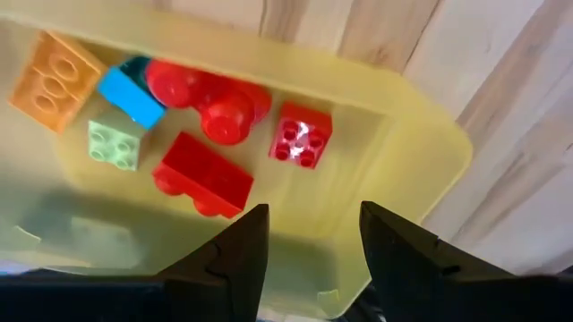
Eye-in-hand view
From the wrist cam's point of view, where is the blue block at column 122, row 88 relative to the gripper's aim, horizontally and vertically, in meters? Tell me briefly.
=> Approximately 0.096 metres left and 0.042 metres up.
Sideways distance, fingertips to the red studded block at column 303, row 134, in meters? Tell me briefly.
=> From here, 0.002 metres left.
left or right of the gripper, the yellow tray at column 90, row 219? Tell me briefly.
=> Left.
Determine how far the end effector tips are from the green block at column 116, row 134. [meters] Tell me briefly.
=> Distance is 0.143 metres.
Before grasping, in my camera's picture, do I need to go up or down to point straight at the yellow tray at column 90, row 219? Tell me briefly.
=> Down, as the camera sees it.
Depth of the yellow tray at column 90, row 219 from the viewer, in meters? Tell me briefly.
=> 0.246 metres from the camera.
